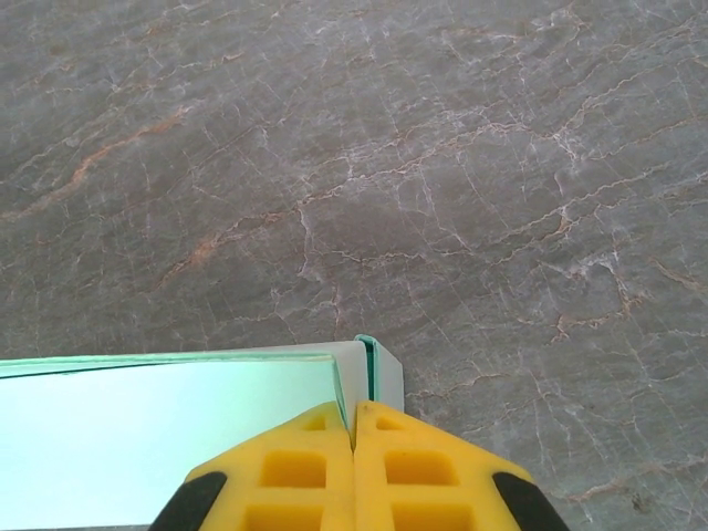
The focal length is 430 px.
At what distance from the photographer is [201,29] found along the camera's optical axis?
30.7 centimetres

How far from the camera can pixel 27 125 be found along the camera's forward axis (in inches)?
12.01

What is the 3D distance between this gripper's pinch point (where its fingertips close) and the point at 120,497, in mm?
65

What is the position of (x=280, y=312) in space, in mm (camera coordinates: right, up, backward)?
(-41, -27, -227)

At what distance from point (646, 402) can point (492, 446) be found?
0.069 meters

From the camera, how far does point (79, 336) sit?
24.3 cm

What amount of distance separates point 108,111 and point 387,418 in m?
0.309

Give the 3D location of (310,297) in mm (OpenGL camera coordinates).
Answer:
(-25, -18, -227)

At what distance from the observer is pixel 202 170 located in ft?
0.872

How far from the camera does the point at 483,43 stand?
0.860 ft

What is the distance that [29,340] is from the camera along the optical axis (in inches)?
9.75

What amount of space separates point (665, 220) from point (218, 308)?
0.232 m

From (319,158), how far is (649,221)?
0.177 m

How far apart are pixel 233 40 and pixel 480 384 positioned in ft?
0.895

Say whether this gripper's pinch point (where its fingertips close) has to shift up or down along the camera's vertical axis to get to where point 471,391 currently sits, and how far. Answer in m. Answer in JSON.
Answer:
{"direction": "down", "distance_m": 0.025}

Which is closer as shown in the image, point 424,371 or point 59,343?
point 424,371

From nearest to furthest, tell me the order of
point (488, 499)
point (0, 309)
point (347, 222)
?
1. point (488, 499)
2. point (347, 222)
3. point (0, 309)

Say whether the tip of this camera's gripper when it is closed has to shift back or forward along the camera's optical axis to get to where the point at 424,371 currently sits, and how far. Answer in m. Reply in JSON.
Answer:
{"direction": "forward", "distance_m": 0.113}

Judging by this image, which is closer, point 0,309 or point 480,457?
point 480,457

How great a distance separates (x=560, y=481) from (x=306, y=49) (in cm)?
28.2

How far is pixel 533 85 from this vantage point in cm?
24.7

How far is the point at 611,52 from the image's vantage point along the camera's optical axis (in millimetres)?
245

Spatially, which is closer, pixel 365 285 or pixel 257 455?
pixel 257 455

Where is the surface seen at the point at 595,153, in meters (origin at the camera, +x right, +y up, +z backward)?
(0.125, 0.057, -0.227)

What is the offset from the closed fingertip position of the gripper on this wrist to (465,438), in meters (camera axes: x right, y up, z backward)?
(0.048, -0.044, -0.100)

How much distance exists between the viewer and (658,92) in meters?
0.232

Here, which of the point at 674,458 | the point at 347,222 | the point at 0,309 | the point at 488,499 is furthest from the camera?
the point at 0,309
